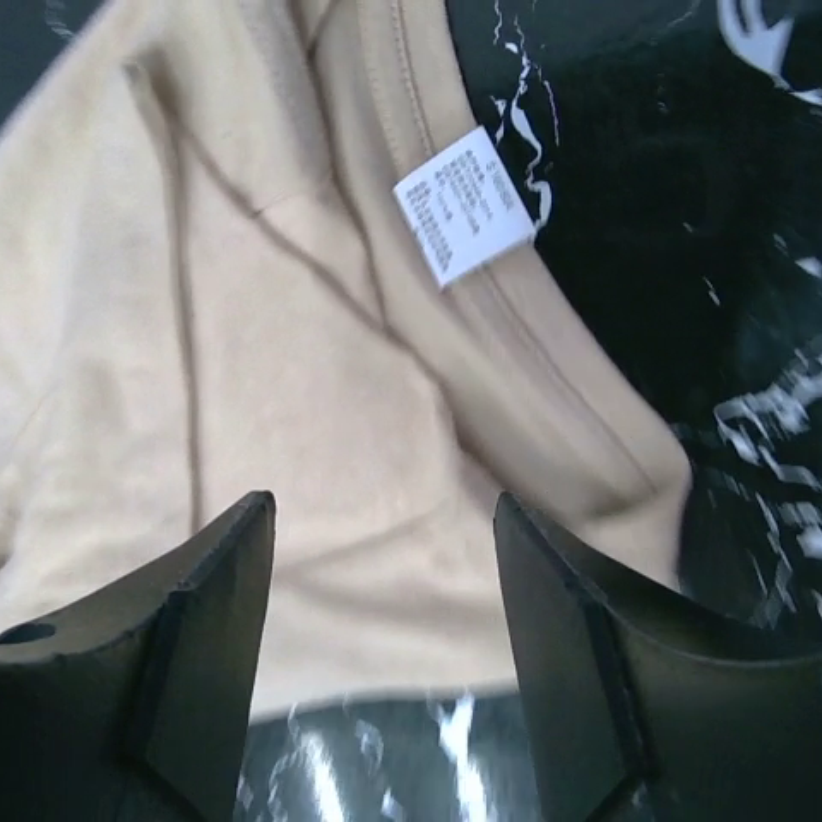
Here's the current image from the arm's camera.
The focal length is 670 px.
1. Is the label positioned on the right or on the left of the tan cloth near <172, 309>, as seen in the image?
Right
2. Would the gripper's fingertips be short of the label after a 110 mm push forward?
No
